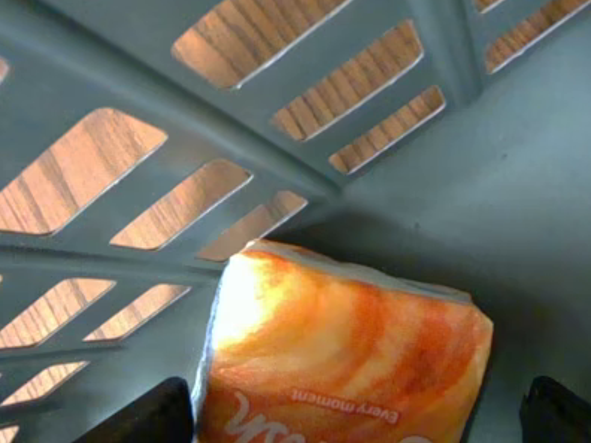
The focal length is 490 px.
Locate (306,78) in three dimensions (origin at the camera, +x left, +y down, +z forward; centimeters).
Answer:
(-0.2, -2.1, 7.1)

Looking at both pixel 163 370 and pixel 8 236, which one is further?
pixel 163 370

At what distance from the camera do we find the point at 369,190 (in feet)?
0.372

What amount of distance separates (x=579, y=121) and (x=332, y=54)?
0.221 feet

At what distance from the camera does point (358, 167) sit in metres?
0.107

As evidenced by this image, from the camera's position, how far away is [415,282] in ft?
0.346

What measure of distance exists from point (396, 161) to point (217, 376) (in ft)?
0.195

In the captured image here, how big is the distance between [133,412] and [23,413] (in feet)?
0.246

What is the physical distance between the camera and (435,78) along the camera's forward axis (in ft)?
0.286

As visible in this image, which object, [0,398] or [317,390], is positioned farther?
[0,398]

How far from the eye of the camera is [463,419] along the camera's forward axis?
90mm

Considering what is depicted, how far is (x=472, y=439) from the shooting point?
0.108 meters

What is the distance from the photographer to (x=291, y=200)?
10.8cm

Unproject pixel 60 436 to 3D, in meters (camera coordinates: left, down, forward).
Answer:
(0.068, 0.063, 0.147)

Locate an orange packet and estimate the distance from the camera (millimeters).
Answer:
[342, 376], 88 millimeters

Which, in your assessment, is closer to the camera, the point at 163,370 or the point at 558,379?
the point at 558,379

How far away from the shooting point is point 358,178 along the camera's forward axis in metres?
0.111
